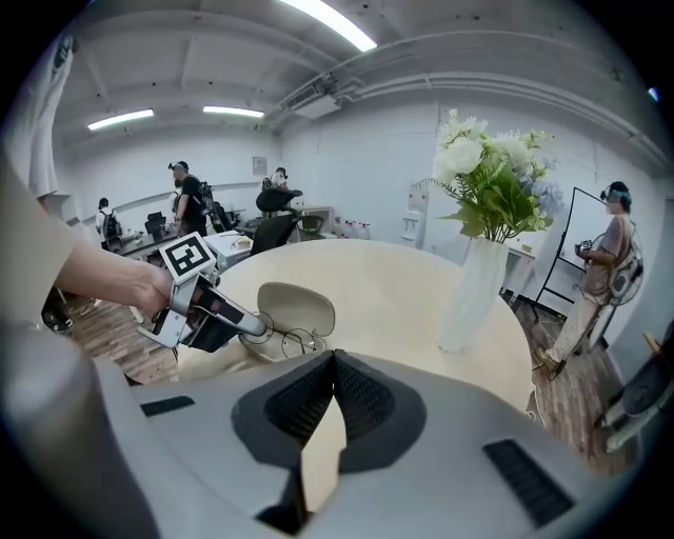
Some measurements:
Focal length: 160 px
[INFO] vase pixel: [471, 295]
